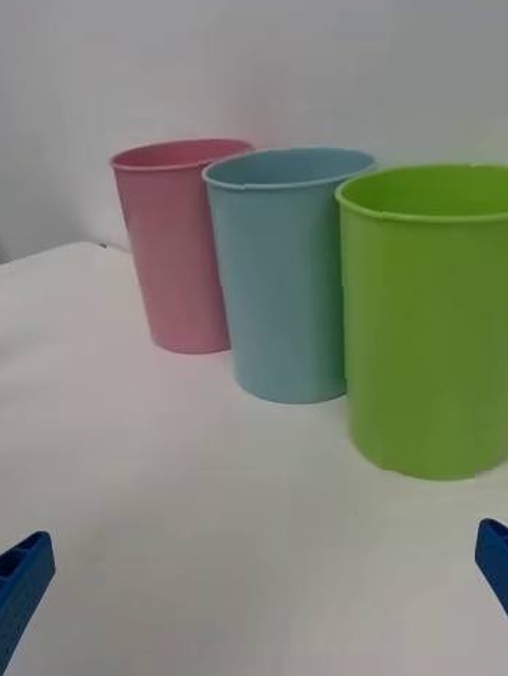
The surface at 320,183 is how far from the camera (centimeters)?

Approx. 47.2 centimeters.

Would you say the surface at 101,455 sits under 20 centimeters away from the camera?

No.

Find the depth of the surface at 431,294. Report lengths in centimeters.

Approx. 38.7 centimeters.

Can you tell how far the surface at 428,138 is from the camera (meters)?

Approx. 0.527 meters.

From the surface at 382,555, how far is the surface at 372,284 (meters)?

Approx. 0.197 meters.

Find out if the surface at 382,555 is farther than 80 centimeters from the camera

No.

